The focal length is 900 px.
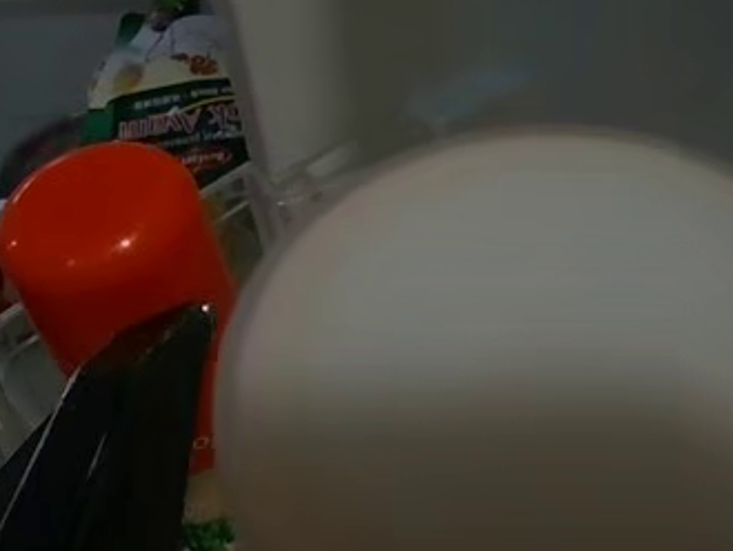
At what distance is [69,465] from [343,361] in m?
0.03

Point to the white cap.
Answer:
(574, 405)

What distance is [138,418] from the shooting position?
83 mm

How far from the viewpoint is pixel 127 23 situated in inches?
19.86

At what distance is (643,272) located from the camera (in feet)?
0.23

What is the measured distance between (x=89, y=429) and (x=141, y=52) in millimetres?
437

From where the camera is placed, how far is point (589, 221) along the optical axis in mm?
72

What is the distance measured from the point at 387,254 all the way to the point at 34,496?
35mm

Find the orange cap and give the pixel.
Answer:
(107,249)

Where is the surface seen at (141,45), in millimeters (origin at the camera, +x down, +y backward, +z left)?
(-128, -489, 125)

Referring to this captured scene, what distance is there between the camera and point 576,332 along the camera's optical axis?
6.9 cm

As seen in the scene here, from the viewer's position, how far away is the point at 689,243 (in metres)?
0.07

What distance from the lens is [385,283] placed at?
0.239 feet

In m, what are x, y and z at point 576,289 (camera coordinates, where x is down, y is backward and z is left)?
(0.001, -0.070, -0.016)

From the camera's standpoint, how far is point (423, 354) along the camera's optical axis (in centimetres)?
7.0
